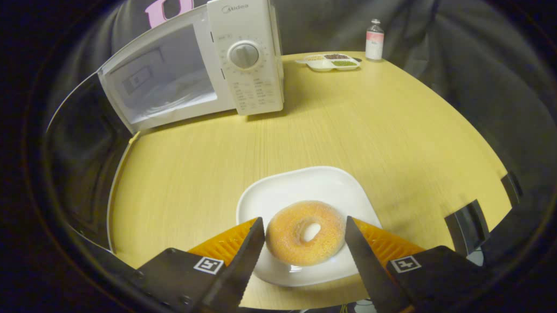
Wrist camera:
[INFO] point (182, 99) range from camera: 32.0 cm
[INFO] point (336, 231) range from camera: 13.4 cm
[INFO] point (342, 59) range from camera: 42.6 cm
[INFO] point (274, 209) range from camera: 18.5 cm
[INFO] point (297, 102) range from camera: 32.0 cm
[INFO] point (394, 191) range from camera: 16.7 cm
